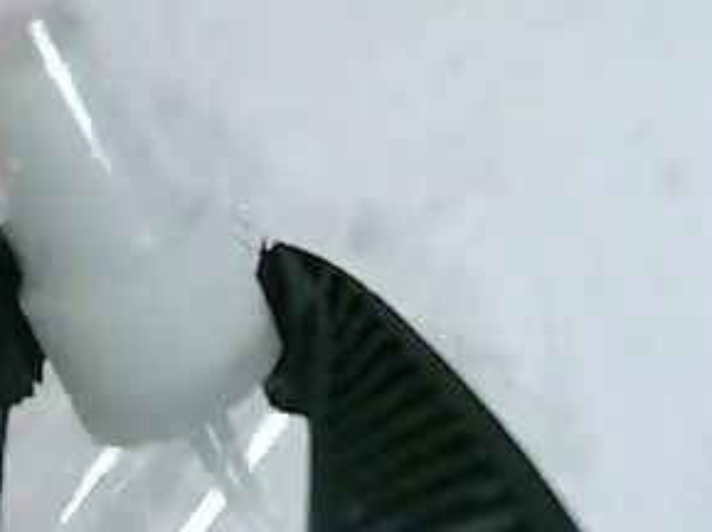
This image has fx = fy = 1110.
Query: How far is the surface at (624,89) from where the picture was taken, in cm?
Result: 23.0 centimetres
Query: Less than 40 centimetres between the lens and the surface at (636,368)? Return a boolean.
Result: True
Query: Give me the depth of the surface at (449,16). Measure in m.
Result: 0.216 metres
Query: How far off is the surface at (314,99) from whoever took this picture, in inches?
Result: 8.3 inches
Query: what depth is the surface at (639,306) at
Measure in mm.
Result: 238 millimetres
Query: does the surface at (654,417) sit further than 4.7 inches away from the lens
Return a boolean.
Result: True
